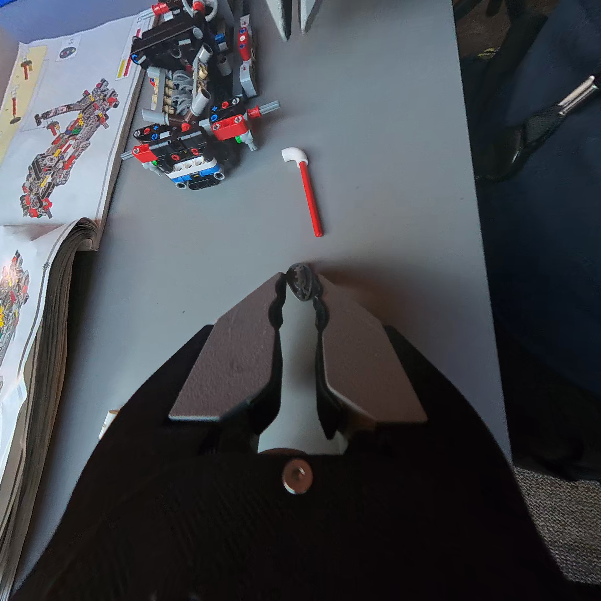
deeper object, the grey table at pixel (406, 195) vs point (487, 199): Point (487, 199)
the red rod at pixel (310, 197) camera distance: 16.4 cm
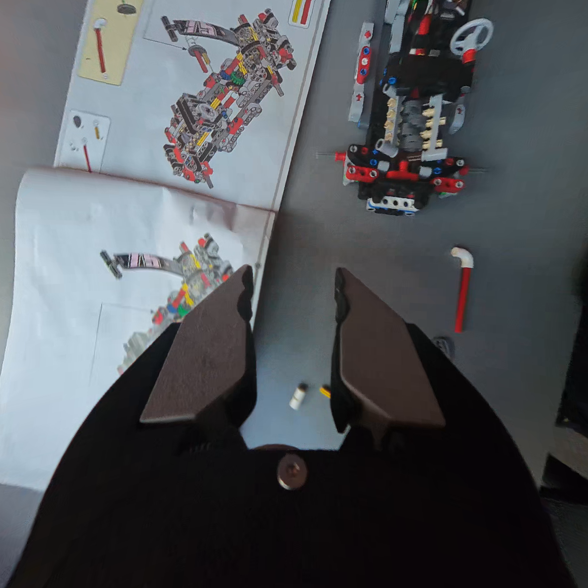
the grey table at pixel (304, 238) camera distance: 22.0 cm
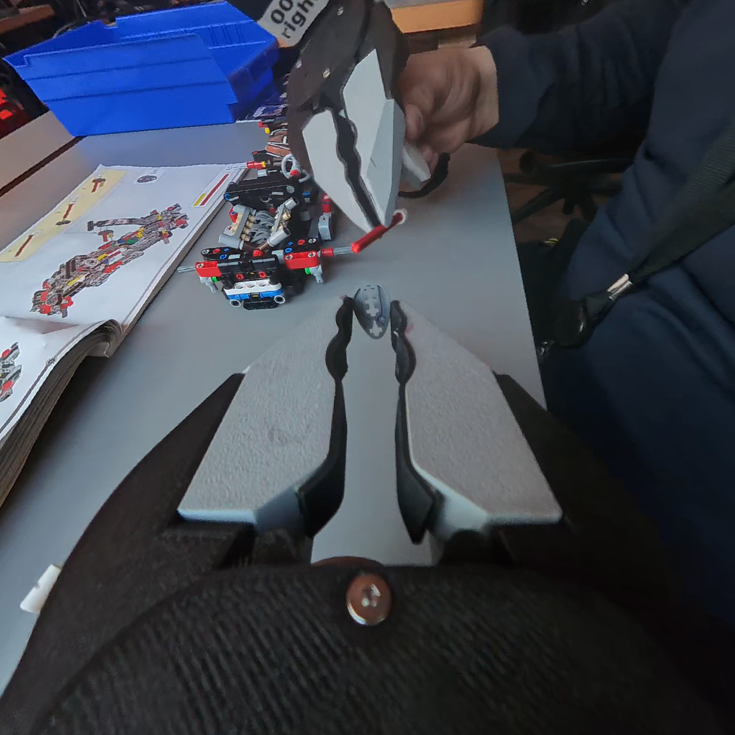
the model at pixel (265, 249) camera distance: 26.1 cm
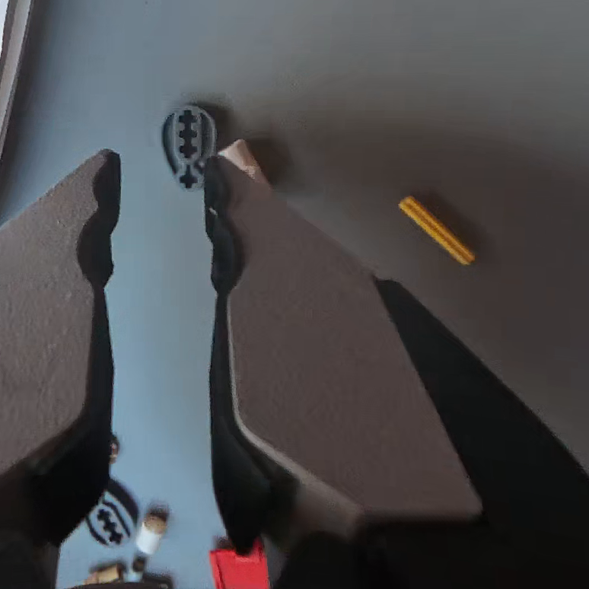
the yellow axle at pixel (437, 231) camera distance: 16.8 cm
